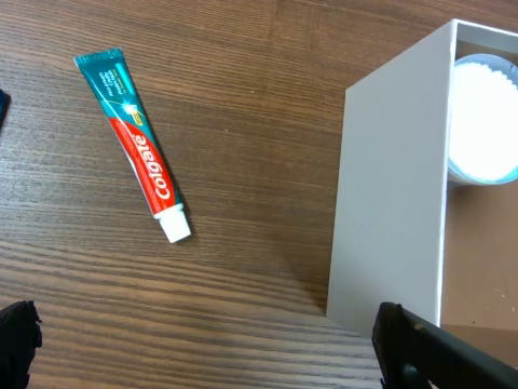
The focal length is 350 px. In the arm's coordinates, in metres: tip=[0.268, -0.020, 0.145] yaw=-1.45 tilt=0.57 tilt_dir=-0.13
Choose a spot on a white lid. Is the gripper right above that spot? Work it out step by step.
White lid: at (172, 220)
Spot straight below the gripper: (170, 262)
Offset right in the picture ≈ 0.000 m
Offset up in the picture ≈ 0.029 m
Picture right, in the arm's axes = (cos(yaw), sin(yaw)) = (cos(-1.45), sin(-1.45)) = (0.121, -0.993)
Picture up, in the arm's axes = (-sin(yaw), cos(yaw)) = (0.993, 0.121)
Move = offset right × picture right + offset up × picture up = 0.000 × (0.121, -0.993) + 0.029 × (0.993, 0.121) = (0.029, 0.004) m
Target = tip + move = (0.268, -0.020) + (0.029, 0.004) = (0.297, -0.016) m
Distance to move = √(0.029² + 0.004²) = 0.029 m
Lined up (within 0.02 m)? 0.029 ≥ 0.02, so no
